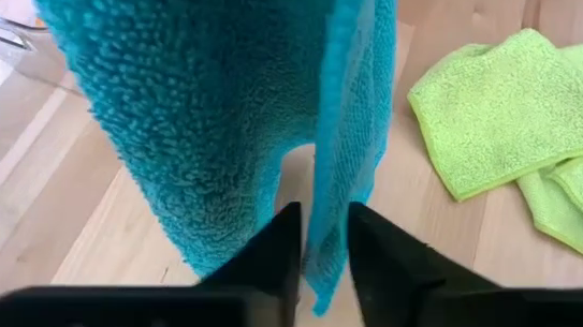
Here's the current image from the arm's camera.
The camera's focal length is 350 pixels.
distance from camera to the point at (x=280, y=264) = 7 centimetres.
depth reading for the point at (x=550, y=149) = 27 centimetres.
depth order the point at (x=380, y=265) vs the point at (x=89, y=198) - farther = The point at (x=89, y=198).
